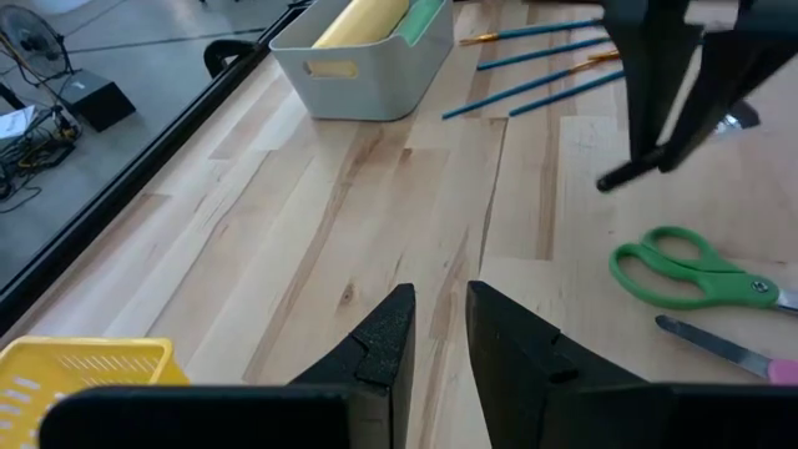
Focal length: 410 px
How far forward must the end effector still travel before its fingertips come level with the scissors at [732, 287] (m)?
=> approx. 0.09m
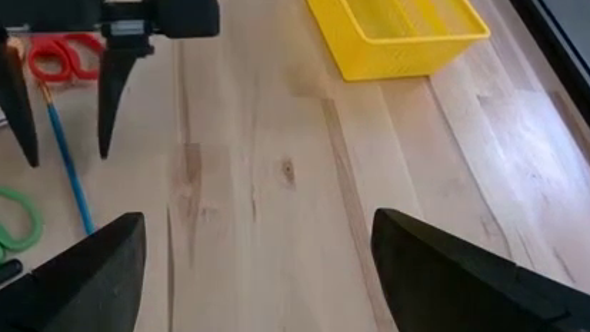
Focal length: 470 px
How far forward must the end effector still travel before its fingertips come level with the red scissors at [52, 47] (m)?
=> approx. 0.26m
